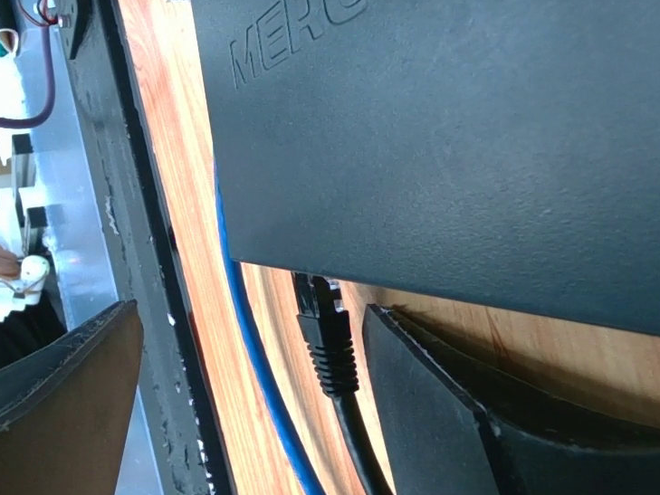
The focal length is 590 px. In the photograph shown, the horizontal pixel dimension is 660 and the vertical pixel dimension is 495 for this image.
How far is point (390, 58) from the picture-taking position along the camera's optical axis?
8.6 cm

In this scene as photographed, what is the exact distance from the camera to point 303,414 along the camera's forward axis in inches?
8.04

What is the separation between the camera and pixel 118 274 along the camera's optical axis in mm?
415

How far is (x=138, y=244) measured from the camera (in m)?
0.359

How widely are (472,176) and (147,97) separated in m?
0.256

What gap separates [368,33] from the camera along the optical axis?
8.9cm

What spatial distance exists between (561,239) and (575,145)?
1.1cm

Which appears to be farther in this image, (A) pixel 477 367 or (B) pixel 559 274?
(A) pixel 477 367

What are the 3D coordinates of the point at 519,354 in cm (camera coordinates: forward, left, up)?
(11.7, -3.6, -2.1)

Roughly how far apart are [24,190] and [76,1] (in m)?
0.583

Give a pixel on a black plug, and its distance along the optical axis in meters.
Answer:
(325, 332), 0.148 meters

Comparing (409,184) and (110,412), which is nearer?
(409,184)

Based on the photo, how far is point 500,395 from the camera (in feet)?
0.291

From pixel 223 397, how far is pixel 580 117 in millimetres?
242

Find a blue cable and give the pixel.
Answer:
[266, 385]

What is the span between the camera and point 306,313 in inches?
6.01

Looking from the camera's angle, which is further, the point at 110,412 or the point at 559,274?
the point at 110,412

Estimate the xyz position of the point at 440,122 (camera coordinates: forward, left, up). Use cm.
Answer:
(8.1, -1.4, 1.7)

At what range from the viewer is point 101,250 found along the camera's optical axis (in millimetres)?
449
